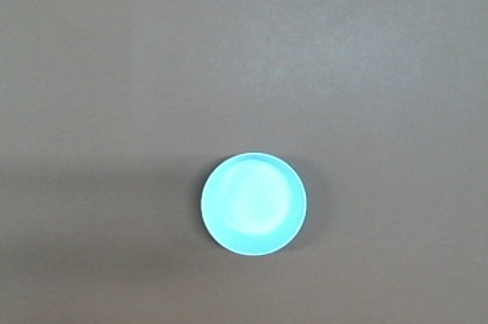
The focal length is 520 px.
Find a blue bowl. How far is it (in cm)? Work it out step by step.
Pixel: (254, 193)
Edge pixels: (201, 204), (306, 204)
Apparent size = 306 - 201 = 105 px
Actual size: about 12.3 cm
Distance from the camera = focal length * actual size / apparent size = 520 * 12.3 / 105 = 60.9 cm
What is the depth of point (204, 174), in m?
0.625
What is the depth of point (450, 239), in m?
0.630
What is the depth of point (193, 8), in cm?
58.7
